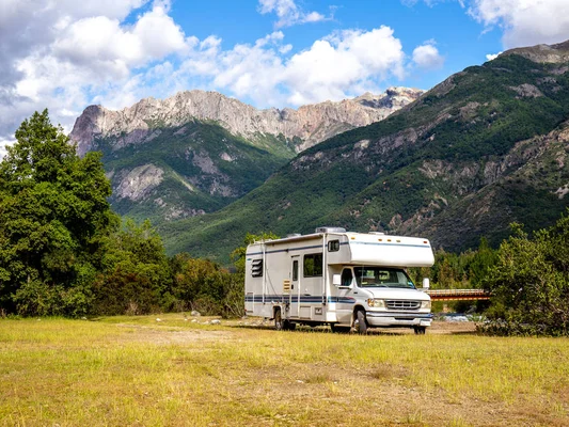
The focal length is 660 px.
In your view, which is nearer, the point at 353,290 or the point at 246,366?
the point at 246,366

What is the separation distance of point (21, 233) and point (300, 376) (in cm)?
2552

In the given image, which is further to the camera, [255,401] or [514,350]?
[514,350]

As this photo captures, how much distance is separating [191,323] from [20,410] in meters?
20.6

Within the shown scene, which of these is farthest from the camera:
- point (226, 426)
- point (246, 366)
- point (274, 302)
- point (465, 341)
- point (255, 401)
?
point (274, 302)

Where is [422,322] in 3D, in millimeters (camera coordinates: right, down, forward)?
(4420, 3512, 21126)

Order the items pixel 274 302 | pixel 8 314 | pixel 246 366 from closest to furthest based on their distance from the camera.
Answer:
pixel 246 366, pixel 274 302, pixel 8 314

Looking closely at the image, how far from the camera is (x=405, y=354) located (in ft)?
47.4

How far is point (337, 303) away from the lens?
22.0m

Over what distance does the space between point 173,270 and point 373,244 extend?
5156cm

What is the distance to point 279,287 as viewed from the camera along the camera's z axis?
2533cm

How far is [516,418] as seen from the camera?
8321 mm

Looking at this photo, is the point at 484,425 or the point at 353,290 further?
the point at 353,290

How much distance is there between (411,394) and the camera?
397 inches

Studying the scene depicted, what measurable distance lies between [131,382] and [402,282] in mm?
13202

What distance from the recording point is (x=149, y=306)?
49.1 meters

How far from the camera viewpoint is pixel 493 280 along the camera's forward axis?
21959mm

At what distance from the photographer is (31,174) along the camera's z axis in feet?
122

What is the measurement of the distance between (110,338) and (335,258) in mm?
7574

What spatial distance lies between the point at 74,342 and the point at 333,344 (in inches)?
281

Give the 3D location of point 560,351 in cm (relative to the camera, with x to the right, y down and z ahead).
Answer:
(612, 306, 1453)

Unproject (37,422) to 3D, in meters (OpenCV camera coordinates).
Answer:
(-3.00, 2.54, 8.06)

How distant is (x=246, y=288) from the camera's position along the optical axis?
28441 millimetres
